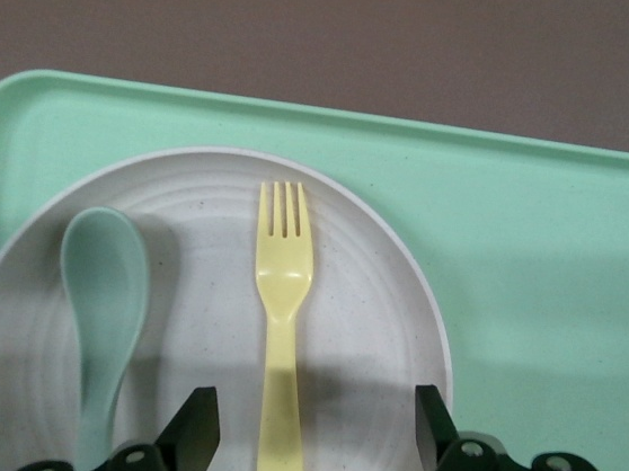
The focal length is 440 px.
If this image were rotated 180 degrees, which side of the spoon at pixel (100, 298) would the gripper be on, right or left?
A: right B: left
=> B
To set a block down between the spoon at pixel (100, 298) and the fork at pixel (281, 343) in the image, which side of the spoon at pixel (100, 298) should it go on, right or left?
A: right B: left
=> A
